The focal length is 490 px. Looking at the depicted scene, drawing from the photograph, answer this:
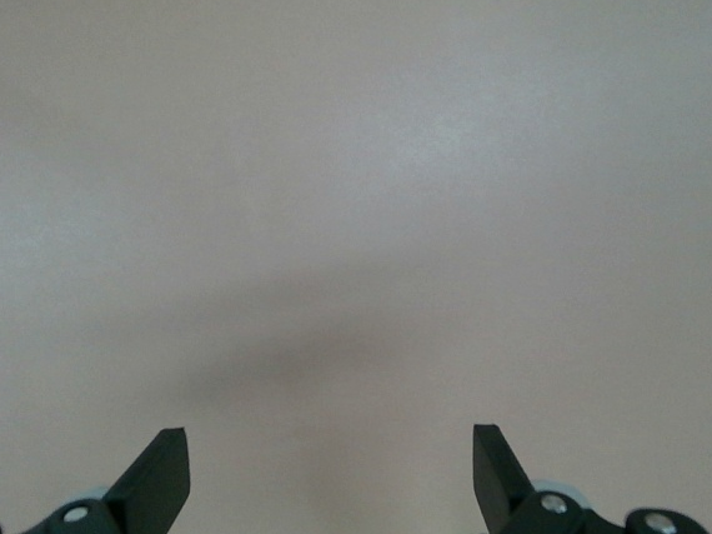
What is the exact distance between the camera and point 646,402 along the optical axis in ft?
2.05

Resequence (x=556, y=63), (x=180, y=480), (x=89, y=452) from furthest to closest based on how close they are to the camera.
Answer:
(x=89, y=452), (x=556, y=63), (x=180, y=480)

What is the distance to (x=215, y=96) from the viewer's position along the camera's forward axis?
599 mm

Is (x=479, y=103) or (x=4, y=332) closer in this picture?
(x=479, y=103)

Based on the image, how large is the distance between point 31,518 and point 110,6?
2.303 ft

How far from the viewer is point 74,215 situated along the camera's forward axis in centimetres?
63.0

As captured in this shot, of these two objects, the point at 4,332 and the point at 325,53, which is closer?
the point at 325,53

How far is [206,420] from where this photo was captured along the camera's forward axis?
659 mm

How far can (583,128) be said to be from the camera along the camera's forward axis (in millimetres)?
583

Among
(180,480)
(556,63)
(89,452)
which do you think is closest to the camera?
(180,480)

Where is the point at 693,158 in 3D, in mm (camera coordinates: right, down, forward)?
(415, -134, 580)

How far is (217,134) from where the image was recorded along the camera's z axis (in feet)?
1.99

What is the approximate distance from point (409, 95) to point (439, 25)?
89 mm

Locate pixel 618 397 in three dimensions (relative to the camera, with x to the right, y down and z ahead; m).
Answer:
(0.345, 0.170, 0.627)

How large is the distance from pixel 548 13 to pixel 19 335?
799mm

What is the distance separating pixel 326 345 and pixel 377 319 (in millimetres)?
76

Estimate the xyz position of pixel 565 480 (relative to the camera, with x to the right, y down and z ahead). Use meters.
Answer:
(0.282, 0.288, 0.647)

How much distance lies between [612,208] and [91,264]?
26.51 inches

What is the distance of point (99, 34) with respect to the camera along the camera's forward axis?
595 mm

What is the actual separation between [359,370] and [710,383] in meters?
0.46

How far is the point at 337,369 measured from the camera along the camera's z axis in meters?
0.64

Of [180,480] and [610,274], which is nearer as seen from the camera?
[180,480]

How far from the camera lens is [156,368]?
653 mm
